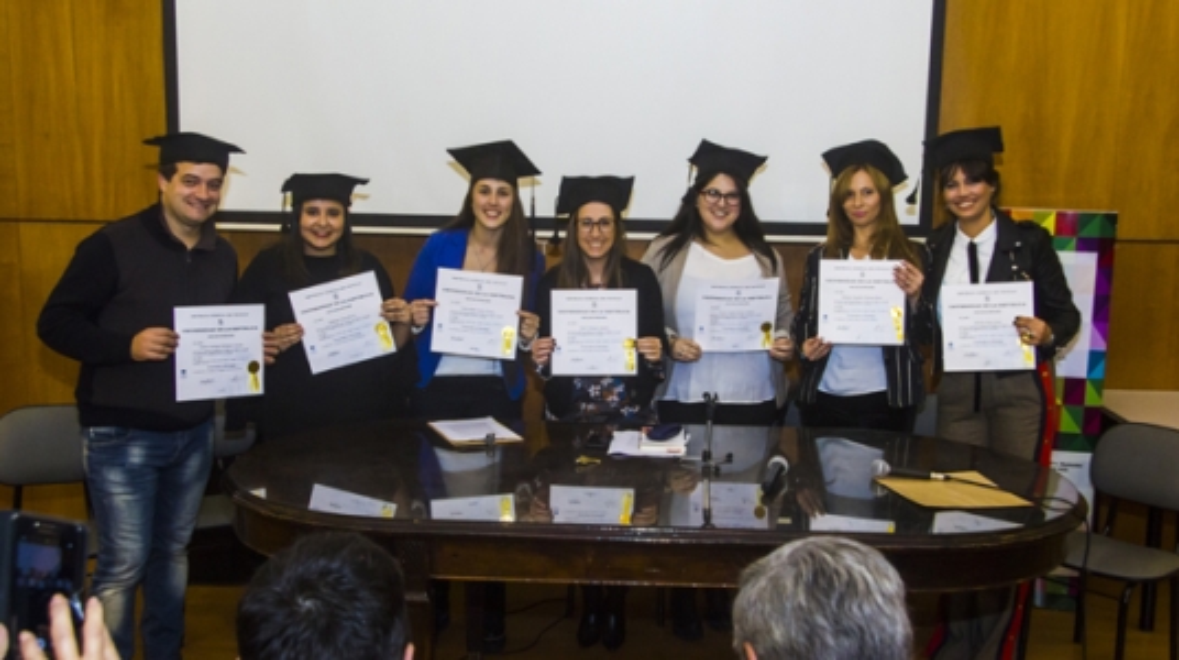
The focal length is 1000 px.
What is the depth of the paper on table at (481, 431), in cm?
332.6
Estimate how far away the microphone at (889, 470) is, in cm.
292.8
